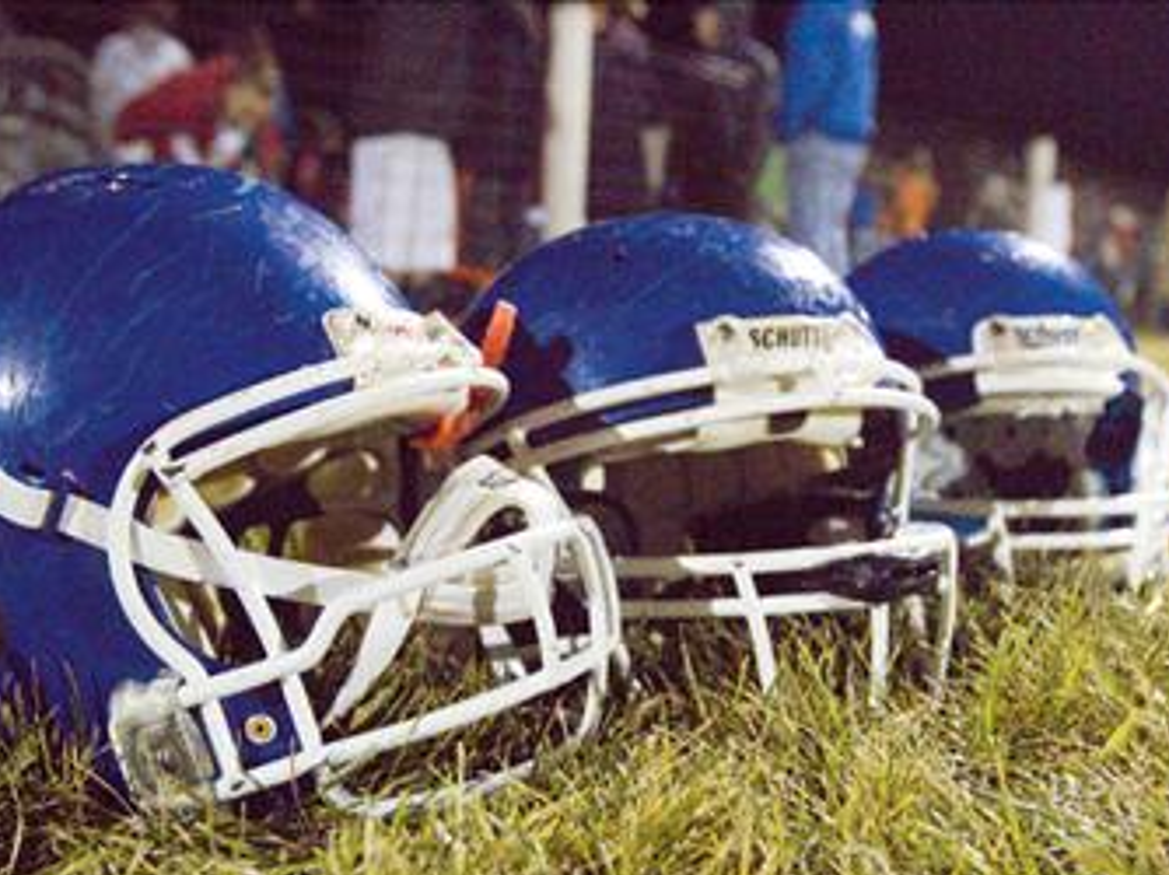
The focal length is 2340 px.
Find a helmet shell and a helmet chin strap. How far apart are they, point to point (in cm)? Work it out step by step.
Helmet shell: pixel (71, 407), depth: about 94.2 cm
Helmet chin strap: pixel (446, 540), depth: about 97.2 cm
Difference across the image: about 15.9 cm
Depth difference = 97.2 - 94.2 = 3.0 cm
Straight-line distance = sqrt(difference across the image^2 + depth difference^2) = sqrt(15.9^2 + 3.0^2) = 16.2 cm
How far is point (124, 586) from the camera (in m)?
0.922
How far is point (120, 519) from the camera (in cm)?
92.3
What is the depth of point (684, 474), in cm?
126.7
